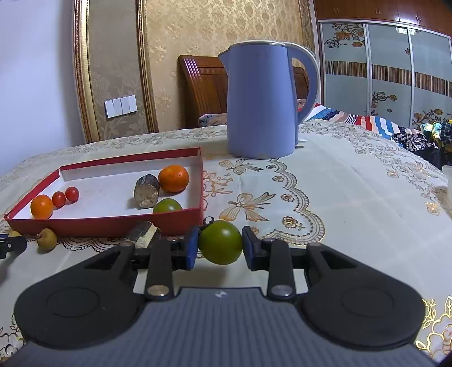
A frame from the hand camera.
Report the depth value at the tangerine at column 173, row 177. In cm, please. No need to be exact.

29cm

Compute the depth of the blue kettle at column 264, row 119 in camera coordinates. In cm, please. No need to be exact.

38cm

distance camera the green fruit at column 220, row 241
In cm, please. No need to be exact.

12cm

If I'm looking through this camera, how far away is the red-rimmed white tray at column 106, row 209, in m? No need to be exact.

0.28m

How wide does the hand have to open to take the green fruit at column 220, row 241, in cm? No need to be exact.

3cm

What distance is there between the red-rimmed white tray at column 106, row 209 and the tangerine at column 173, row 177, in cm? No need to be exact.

11cm

